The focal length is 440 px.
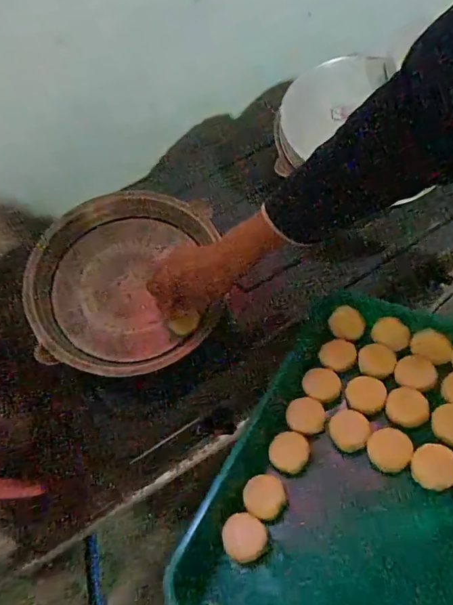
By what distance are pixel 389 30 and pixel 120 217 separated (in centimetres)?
82.9

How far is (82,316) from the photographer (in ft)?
1.844

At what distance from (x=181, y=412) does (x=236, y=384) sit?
3.33 inches

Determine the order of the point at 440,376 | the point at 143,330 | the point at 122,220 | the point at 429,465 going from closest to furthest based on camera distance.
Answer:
the point at 429,465 → the point at 440,376 → the point at 143,330 → the point at 122,220

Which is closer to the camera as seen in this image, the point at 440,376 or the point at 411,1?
the point at 440,376

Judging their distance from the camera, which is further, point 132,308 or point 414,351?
point 132,308

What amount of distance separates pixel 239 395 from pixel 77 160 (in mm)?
581

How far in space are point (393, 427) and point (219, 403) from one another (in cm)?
23.1

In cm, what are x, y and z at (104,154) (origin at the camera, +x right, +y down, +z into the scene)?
(-24.0, -29.1, 87.0)

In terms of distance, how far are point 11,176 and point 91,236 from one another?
0.349 metres

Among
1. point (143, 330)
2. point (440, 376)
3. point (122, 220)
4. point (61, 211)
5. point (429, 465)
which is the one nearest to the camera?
point (429, 465)

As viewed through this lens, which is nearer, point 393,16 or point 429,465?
point 429,465

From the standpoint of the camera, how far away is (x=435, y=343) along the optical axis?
448 millimetres

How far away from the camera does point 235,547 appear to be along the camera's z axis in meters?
0.375

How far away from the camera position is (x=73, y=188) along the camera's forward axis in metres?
0.898

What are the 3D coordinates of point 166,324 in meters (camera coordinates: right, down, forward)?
(-0.075, 0.027, 0.553)

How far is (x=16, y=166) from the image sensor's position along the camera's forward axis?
82.1 cm

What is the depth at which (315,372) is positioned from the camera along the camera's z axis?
477mm

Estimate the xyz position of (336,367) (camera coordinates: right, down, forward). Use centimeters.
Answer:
(12.0, 7.1, 47.5)

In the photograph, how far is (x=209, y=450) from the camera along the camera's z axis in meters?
0.656

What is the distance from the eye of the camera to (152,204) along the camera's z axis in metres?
0.631

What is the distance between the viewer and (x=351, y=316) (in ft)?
1.606

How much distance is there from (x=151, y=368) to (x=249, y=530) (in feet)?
0.709
